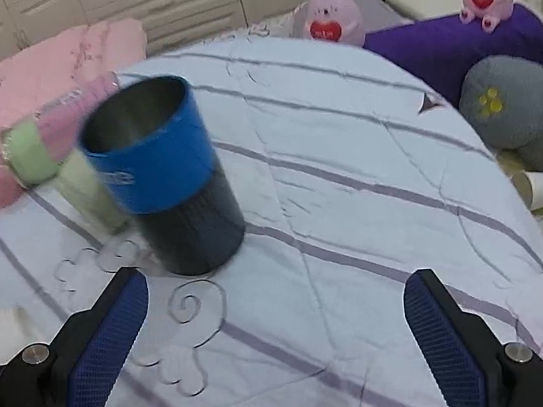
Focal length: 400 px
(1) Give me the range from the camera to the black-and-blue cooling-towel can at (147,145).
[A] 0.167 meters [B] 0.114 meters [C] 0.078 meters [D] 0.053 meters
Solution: A
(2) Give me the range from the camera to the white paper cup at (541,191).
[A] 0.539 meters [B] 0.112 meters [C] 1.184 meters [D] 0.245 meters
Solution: A
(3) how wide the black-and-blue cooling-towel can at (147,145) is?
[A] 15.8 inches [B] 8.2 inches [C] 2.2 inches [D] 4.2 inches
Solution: C
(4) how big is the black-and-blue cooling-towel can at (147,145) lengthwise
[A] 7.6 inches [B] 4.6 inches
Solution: B
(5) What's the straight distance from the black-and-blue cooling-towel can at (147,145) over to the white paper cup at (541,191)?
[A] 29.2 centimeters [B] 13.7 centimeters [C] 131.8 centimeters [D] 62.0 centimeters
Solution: D
